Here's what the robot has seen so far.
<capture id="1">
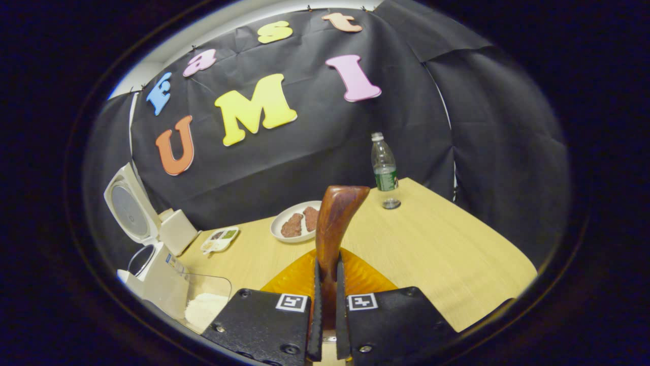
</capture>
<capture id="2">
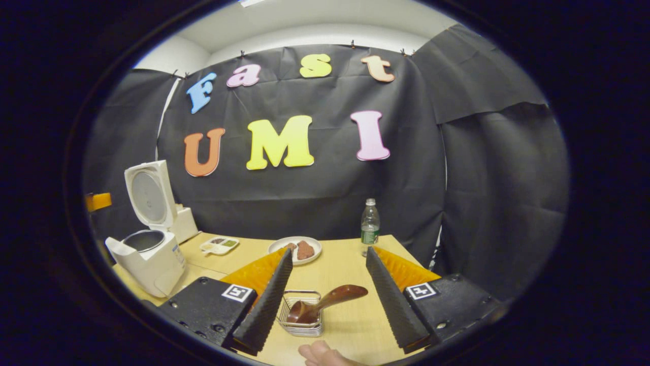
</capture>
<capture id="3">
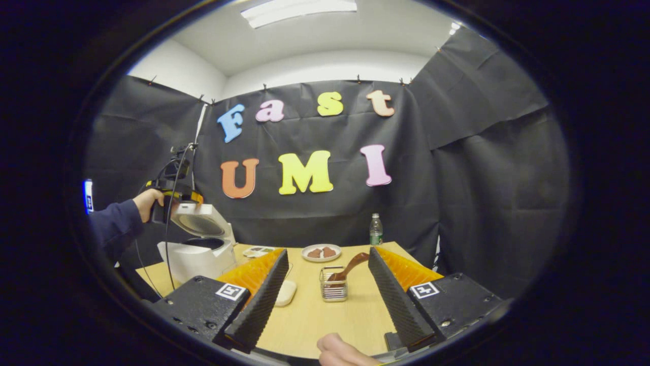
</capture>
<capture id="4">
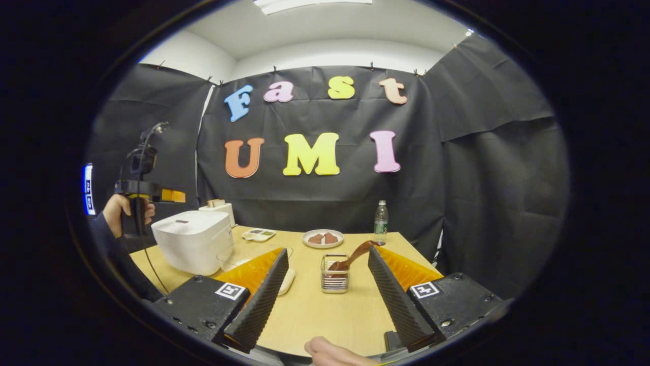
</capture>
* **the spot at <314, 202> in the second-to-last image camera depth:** 0.869 m
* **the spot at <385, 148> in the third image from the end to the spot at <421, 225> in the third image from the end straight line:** 0.478 m
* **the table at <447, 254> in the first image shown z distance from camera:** 0.211 m
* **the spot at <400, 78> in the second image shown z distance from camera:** 0.649 m
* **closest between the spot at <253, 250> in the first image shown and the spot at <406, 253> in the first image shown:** the spot at <406, 253> in the first image shown
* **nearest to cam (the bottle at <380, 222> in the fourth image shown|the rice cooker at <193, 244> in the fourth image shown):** the rice cooker
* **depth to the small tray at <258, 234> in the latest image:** 0.772 m
